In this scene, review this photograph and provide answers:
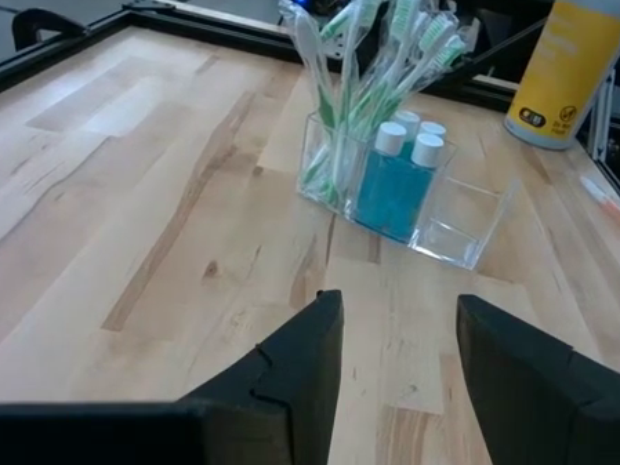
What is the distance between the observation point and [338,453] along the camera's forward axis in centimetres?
22.4

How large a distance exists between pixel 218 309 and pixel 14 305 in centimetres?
10.8

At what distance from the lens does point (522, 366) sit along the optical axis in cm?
6.9

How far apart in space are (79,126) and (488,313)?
386mm

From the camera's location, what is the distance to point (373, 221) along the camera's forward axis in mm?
349

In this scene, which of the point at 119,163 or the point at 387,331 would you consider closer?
the point at 387,331

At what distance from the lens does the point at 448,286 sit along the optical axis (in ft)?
1.020

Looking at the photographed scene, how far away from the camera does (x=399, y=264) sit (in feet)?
1.046

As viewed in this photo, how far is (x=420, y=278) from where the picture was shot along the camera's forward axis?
312 mm

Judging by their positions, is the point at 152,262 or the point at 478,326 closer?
the point at 478,326

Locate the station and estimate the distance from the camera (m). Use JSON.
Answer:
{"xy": [391, 353], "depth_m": 0.267}

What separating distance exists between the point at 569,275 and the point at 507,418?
318mm

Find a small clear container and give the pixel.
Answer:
[391,188]

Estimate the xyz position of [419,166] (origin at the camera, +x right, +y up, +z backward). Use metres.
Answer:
(0.080, 0.048, -0.320)

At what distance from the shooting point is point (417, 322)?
11.23 inches

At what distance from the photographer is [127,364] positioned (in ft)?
0.806

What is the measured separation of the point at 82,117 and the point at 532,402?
0.415m

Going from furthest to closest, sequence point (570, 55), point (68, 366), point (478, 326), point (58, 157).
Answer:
point (570, 55) > point (58, 157) > point (68, 366) > point (478, 326)

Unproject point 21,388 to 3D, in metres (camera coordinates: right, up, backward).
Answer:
(-0.139, -0.076, -0.232)
